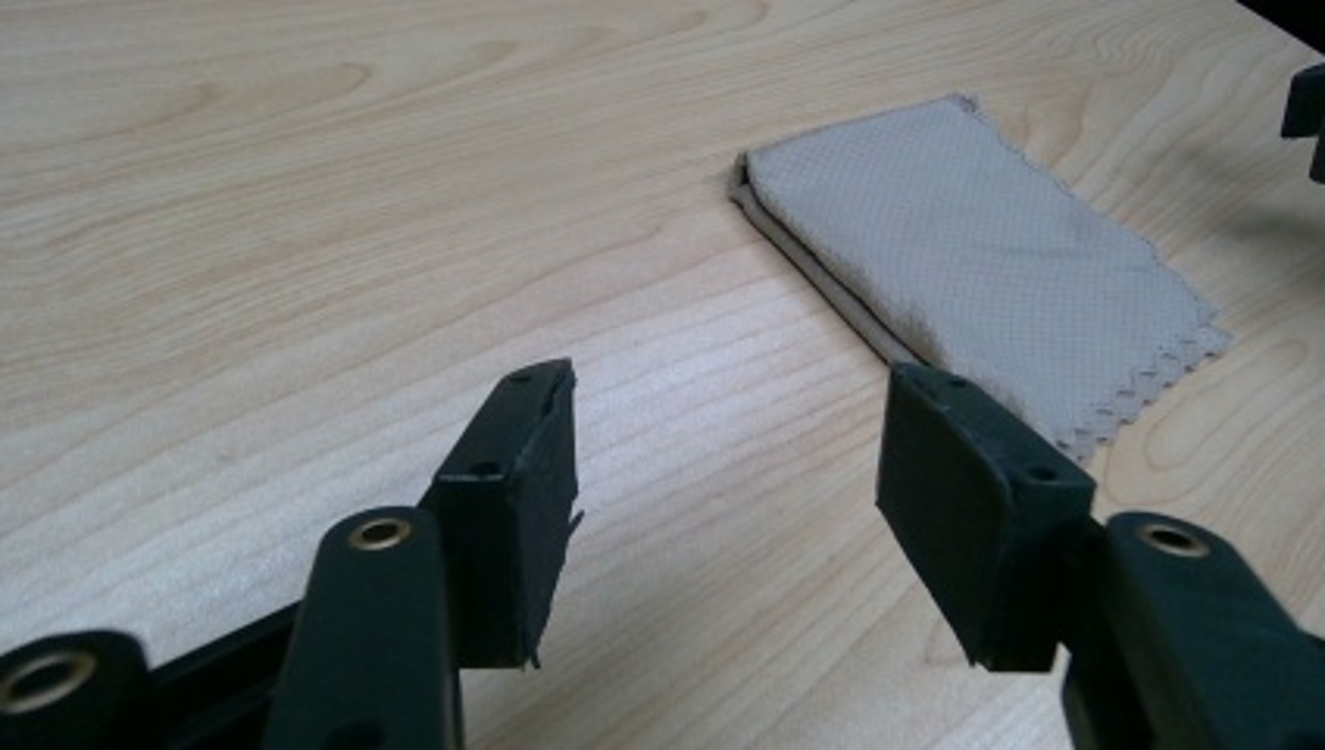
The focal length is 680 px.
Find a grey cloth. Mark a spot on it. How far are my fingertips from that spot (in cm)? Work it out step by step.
Where the fingertips would meet: pixel (724, 414), depth ≈ 11.2 cm
Grey cloth: pixel (992, 285), depth ≈ 21.1 cm
Forward = object depth − fingertip depth = 21.1 − 11.2 = 9.9 cm
Right of the fingertips ≈ 9.3 cm
Down from the fingertips ≈ -3.4 cm
Distance = √(forward² + right² + down²) = √(9.9² + 9.3² + (-3.4)²) = 14.0 cm
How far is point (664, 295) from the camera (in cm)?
18.1
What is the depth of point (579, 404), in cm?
15.7
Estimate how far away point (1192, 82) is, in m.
0.334
